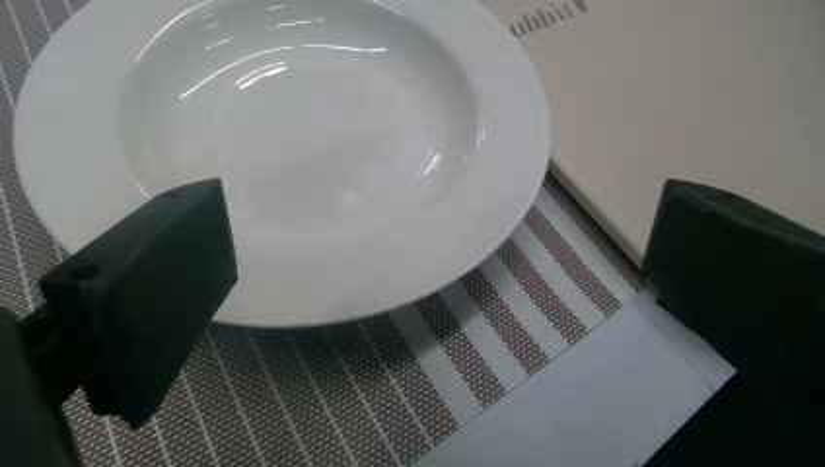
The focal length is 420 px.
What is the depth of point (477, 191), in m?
0.175
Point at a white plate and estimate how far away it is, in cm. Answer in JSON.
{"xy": [290, 146], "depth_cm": 19.8}
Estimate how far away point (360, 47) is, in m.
0.230
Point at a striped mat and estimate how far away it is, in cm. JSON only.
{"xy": [322, 390], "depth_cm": 15.3}
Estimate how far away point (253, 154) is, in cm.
19.4
